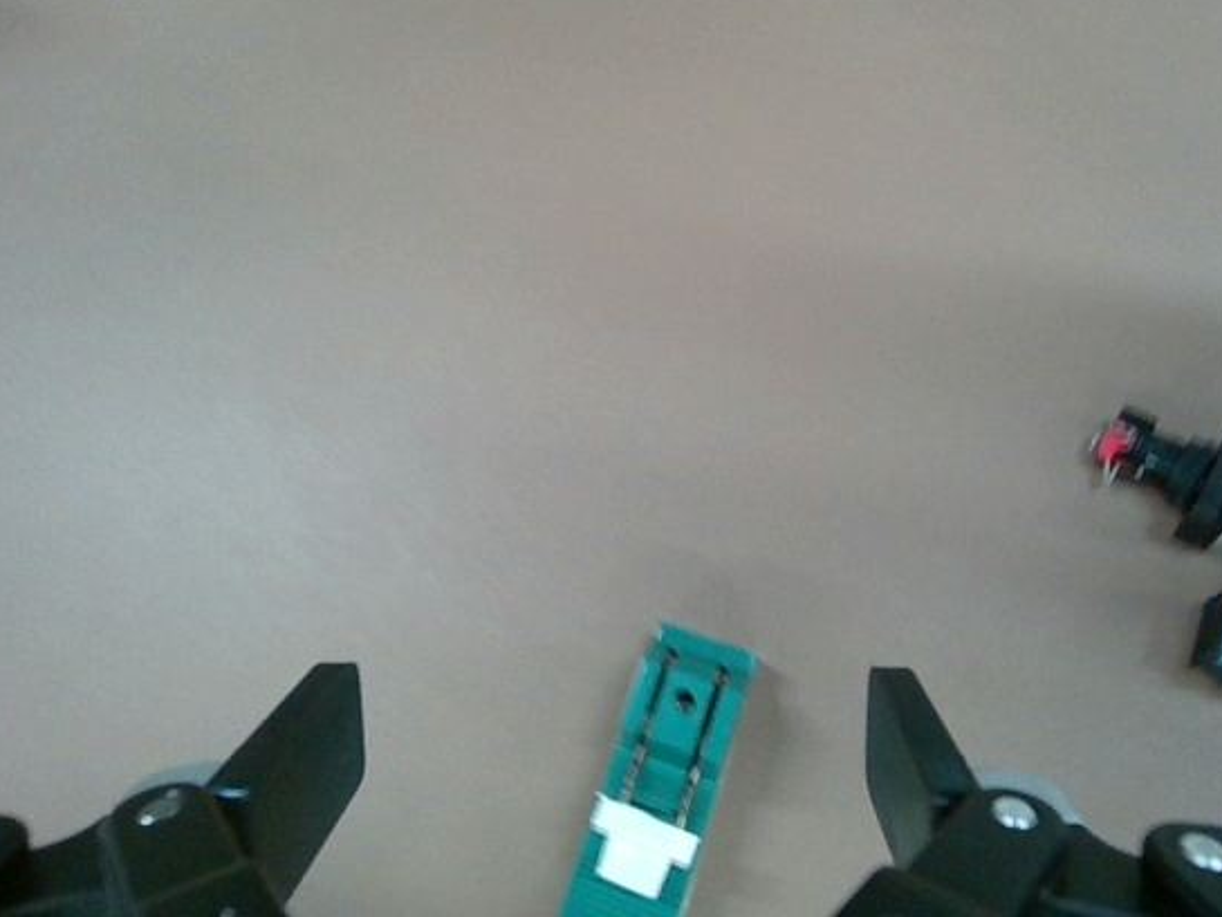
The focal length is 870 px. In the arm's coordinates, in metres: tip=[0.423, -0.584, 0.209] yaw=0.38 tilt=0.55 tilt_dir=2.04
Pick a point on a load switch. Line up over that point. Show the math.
Load switch: at (662, 783)
Where the gripper would land: (672, 764)
Error right in the image ~ -0.004 m
Error up in the image ~ -0.007 m
Image right, in the arm's axes = (cos(yaw), sin(yaw)) = (cos(0.38), sin(0.38)) = (0.929, 0.371)
Image up, in the arm's axes = (-sin(yaw), cos(yaw)) = (-0.371, 0.929)
Move = error right * image right + error up * image up = -0.004 * (0.929, 0.371) + (-0.007) * (-0.371, 0.929) = (-0.001, -0.008) m
Target = tip + move = (0.423, -0.584) + (-0.001, -0.008) = (0.422, -0.592) m
Length of the move = sqrt((-0.001)**2 + (-0.008)**2) = 0.008 m
Lined up before moving (within 0.02 m)? 0.008 < 0.02, so yes
